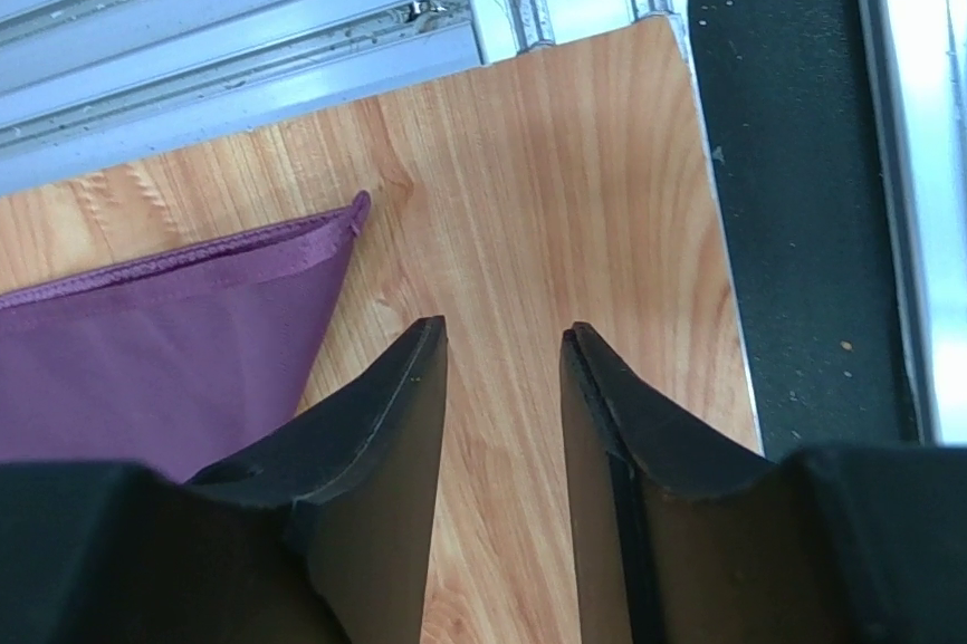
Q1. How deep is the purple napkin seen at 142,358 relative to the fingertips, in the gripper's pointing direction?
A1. 3.3 cm from the fingertips.

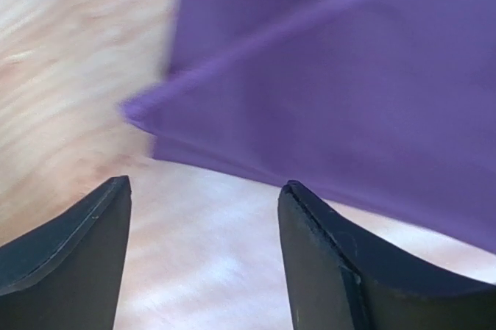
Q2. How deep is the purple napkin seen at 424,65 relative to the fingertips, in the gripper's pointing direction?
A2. 7.9 cm from the fingertips.

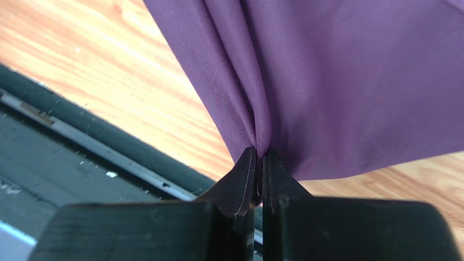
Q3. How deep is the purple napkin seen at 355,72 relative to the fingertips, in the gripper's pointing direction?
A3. 2.3 cm from the fingertips.

